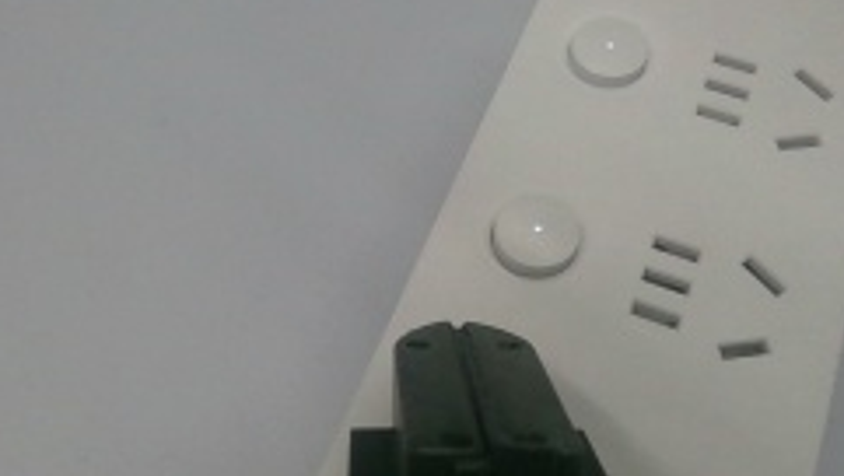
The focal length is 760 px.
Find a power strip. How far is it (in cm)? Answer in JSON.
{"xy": [698, 183], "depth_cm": 12.8}
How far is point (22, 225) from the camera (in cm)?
16.6
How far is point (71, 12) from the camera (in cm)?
19.1
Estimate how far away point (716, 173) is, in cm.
12.8
